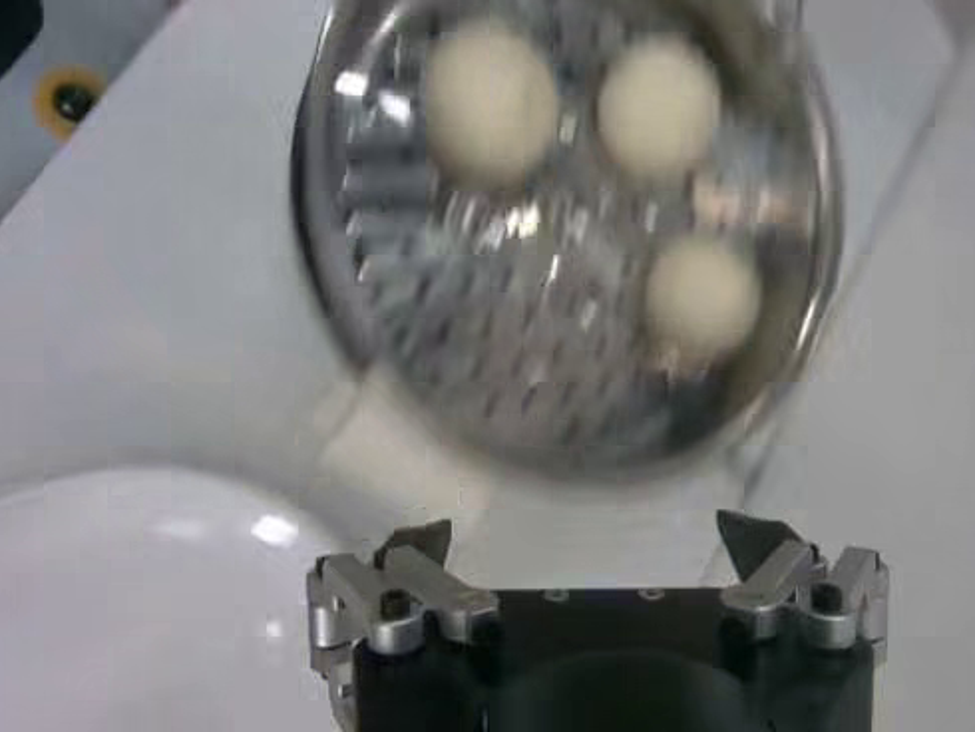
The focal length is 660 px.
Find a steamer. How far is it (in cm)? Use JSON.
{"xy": [394, 279], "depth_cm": 34.6}
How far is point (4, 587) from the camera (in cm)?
39.1
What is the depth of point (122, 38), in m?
0.834
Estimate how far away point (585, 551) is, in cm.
56.2
